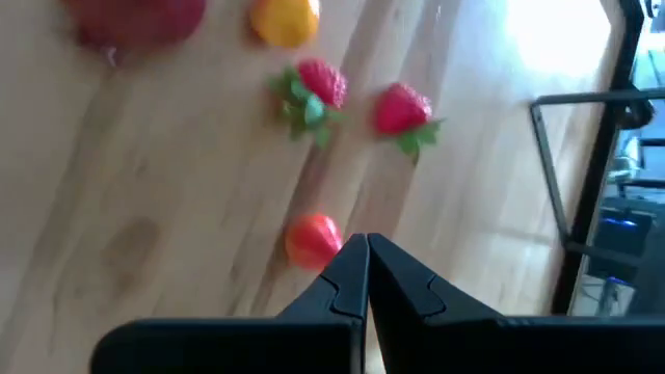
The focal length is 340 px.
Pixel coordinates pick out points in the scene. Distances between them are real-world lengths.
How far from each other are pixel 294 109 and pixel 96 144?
81 millimetres

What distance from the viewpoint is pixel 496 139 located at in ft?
0.988

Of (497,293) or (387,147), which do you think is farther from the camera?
(497,293)

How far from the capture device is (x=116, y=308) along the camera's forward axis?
0.142 meters

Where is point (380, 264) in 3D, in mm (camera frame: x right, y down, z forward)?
(10, 19, 83)

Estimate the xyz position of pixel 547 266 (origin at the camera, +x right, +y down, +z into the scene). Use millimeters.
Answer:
(244, 94, 392)

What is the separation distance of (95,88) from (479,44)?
0.263 meters

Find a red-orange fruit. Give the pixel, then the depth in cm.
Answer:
(312, 238), 17.4 cm

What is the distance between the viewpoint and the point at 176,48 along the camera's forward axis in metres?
0.144

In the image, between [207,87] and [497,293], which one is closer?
[207,87]

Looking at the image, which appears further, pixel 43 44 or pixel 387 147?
pixel 387 147

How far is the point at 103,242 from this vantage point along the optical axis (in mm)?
136

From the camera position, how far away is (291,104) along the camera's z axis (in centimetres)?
15.4

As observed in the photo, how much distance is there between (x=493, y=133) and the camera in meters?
0.297

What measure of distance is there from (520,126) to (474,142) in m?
0.076

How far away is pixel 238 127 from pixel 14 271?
0.332 feet

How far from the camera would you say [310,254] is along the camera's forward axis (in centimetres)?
17.6

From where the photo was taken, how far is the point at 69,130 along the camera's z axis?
0.126 m
